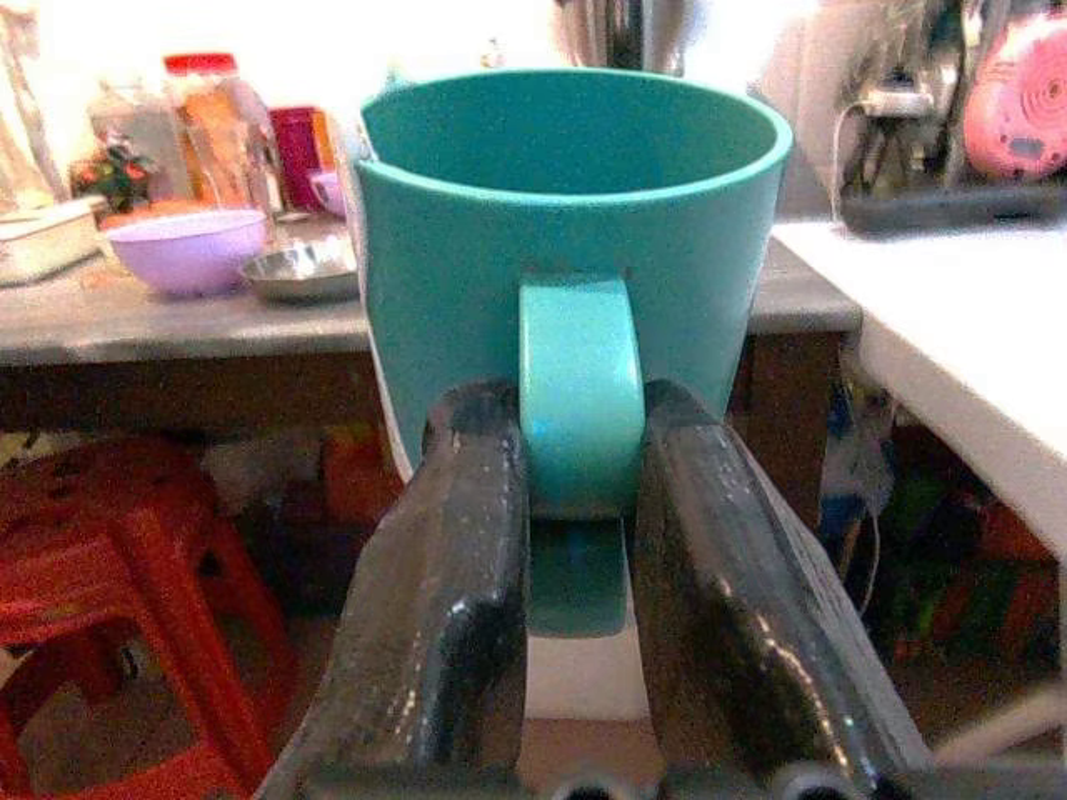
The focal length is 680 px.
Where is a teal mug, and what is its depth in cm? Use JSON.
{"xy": [564, 232], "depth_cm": 8.5}
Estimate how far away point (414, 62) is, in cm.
111.0
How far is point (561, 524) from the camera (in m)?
0.092
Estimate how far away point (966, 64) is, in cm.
73.3
